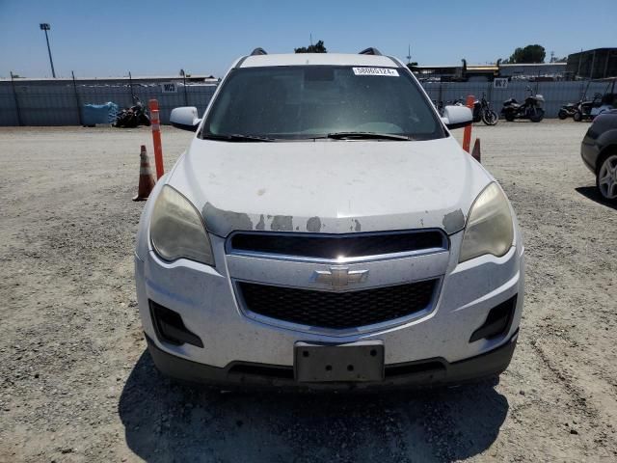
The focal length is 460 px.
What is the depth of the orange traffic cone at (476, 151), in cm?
702.3
